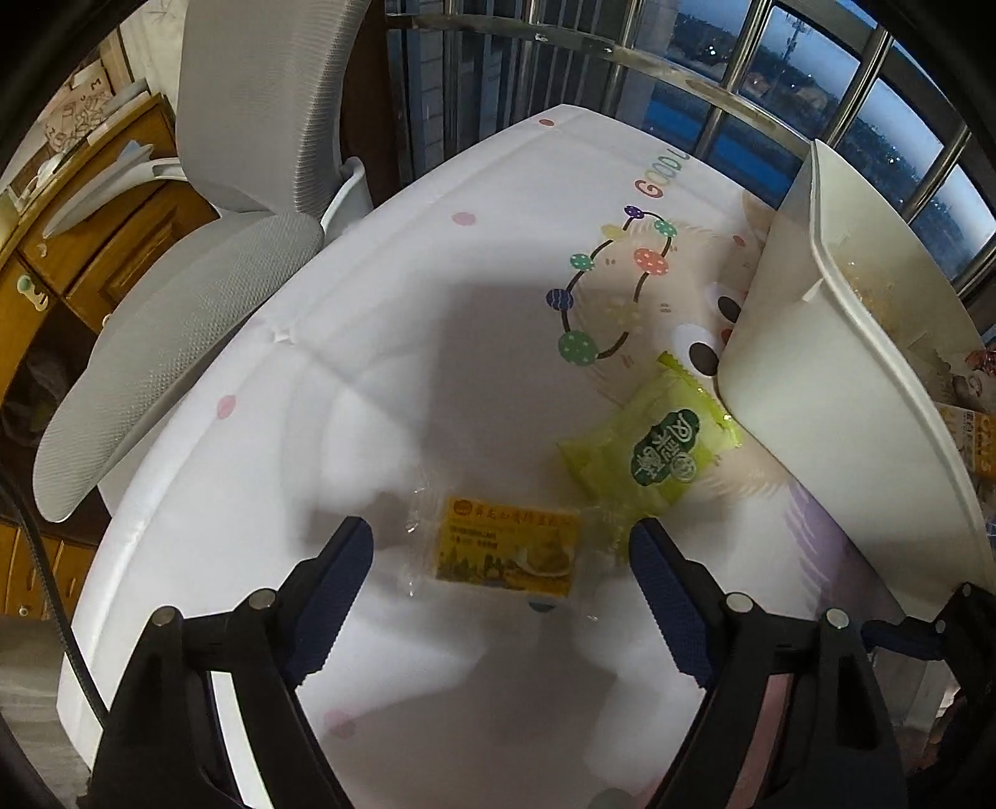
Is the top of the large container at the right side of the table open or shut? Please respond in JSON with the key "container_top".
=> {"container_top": "open"}
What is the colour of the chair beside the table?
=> The chair is grey.
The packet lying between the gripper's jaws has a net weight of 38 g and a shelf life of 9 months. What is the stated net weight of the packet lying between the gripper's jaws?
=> 38 g
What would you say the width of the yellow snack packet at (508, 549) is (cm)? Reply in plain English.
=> The width across the yellow snack packet at (508, 549) works out to 2.5 cm.
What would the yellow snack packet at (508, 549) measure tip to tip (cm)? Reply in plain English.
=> The span of the yellow snack packet at (508, 549) along its longest direction is 4.1 cm.
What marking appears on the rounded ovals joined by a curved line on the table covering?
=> Several of the ovals are marked with small spots.
